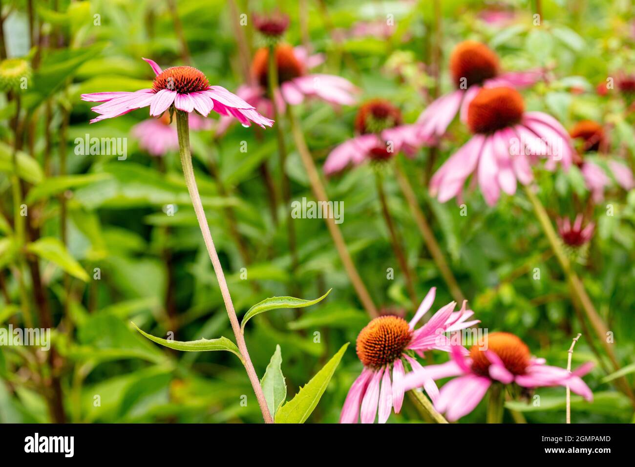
the flower stem seen at (214, 255) / the coneflower seen at (180, 104) distance	7.7 cm
grip width for the coneflower seen at (180, 104)	9.2 cm
the lance-shaped leaf seen at (196, 344) z distance from camera	43.7 cm
the lance-shaped leaf seen at (196, 344) → the drooping petal seen at (385, 397) length	11.6 cm
